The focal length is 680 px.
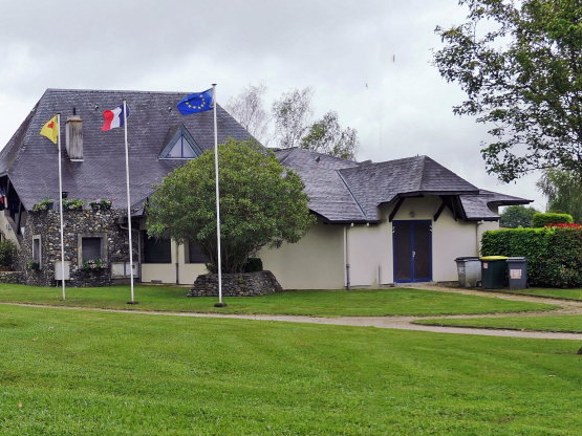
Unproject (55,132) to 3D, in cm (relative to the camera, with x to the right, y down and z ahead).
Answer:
(-866, -314, 2458)

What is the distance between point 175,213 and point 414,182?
373 inches

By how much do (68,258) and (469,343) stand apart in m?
20.7

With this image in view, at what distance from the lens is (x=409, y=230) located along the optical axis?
27.1 metres

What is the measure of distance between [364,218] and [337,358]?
1607 centimetres

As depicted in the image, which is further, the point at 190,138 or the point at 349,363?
the point at 190,138

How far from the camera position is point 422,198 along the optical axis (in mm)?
27091

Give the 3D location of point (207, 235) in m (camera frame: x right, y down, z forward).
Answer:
(-2.79, 0.58, 22.32)

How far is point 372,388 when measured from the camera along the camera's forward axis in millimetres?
8260

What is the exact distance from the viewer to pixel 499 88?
1156 cm

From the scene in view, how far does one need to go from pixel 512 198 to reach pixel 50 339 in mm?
26585

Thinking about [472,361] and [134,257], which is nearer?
[472,361]

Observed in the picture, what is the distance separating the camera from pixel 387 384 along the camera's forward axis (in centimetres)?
853

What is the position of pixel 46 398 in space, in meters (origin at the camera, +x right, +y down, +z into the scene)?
(-2.42, 1.79, 6.56)

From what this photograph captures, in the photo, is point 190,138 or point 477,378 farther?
point 190,138

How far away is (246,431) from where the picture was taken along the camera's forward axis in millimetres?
5961

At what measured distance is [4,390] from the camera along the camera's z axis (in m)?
6.78

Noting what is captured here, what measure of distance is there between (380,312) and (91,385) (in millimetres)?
11386

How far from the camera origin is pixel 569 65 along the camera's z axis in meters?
10.8

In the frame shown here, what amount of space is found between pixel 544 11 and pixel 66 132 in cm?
2621

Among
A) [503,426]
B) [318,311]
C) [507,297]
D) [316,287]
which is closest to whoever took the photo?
[503,426]

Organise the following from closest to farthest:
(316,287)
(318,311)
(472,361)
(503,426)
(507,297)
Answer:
(503,426), (472,361), (318,311), (507,297), (316,287)

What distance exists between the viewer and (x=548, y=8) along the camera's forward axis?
33.9 ft
